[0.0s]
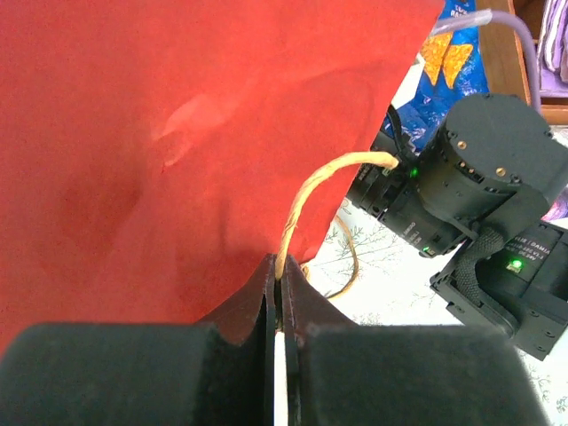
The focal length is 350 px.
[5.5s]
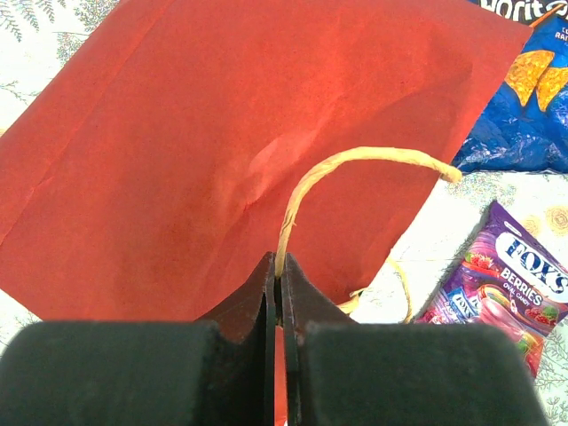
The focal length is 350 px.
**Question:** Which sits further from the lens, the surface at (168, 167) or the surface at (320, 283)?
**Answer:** The surface at (168, 167).

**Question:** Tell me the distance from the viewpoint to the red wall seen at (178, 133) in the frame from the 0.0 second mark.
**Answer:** About 6.8 in.

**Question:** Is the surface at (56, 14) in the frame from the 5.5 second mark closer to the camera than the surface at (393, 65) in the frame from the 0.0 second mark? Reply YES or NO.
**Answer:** NO.

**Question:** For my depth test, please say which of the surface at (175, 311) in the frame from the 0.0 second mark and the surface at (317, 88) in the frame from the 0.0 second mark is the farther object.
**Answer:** The surface at (317, 88) in the frame from the 0.0 second mark.

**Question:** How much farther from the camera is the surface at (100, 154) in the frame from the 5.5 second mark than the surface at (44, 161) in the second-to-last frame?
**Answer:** 2.1 in.

